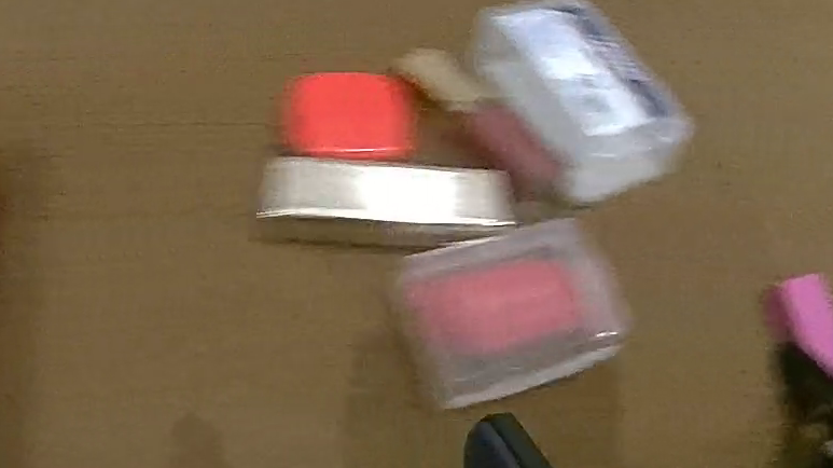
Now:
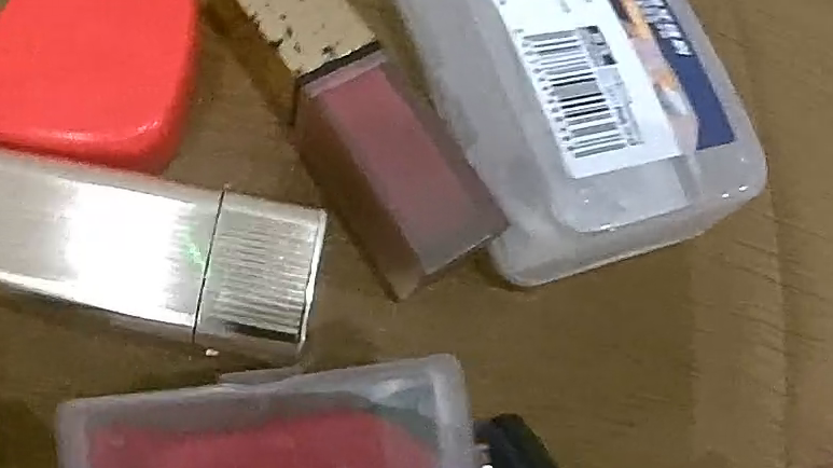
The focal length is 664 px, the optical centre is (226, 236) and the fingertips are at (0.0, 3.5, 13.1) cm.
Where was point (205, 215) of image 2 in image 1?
[441, 175]
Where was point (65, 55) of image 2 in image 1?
[336, 112]
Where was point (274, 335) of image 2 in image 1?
[488, 224]
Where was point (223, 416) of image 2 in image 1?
[478, 259]
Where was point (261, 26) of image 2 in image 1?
[431, 93]
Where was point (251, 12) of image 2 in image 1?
[425, 87]
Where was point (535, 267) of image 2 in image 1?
[582, 192]
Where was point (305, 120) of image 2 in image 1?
[468, 132]
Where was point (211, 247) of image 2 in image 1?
[451, 188]
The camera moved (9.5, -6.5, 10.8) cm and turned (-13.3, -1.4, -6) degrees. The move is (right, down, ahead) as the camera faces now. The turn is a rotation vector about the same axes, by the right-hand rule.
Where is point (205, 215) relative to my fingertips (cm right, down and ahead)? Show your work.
In image 1: (441, 175)
Lens distortion: small
Without the rotation = (441, 175) rotated by (13.3, 1.4, 6) degrees = (483, 38)
Shift in x = 483 − 205 = 278 px
Pixels from centre = 483 − 226 = 257 px
Depth = (focal length × move right − pixels from centre × move ahead) / shift = (664 × 9.5 − 257 × 10.8) / 278 = (6308 − 2775.6) / 278 = 3532.4 / 278 = 12.7 cm
Right of the camera = (x − centre x) × depth / focal length = (205 − 226) × 12.7 / 664 = -0.4 cm
Down from the camera = (y − centre y) × depth / focal length = (215 − 236) × 12.7 / 664 = -0.4 cm
Offset = (right, down, depth) − fingertips = (-0.4, -0.4, 12.7) − (0.0, 3.5, 13.1) = (-0.4, -3.9, -0.4) cm
Between the fingers? no
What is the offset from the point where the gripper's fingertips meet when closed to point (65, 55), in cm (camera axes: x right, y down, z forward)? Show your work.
In image 1: (336, 112)
Lens distortion: small
Without the rotation = (336, 112) rotated by (13.3, 1.4, 6) degrees = (383, -44)
Shift in x = 383 − 65 = 318 px
Pixels from centre = 383 − 226 = 157 px
Depth = (focal length × move right − pixels from centre × move ahead) / shift = (664 × 9.5 − 157 × 10.8) / 318 = (6308 − 1695.6) / 318 = 4612.4 / 318 = 14.5 cm
Right of the camera ≈ -3.7 cm
Down from the camera ≈ -4.2 cm
Offset = (right, down, depth) − fingertips = (-3.7, -4.2, 14.5) − (0.0, 3.5, 13.1) = (-3.7, -7.7, 1.4) cm
Between the fingers? no
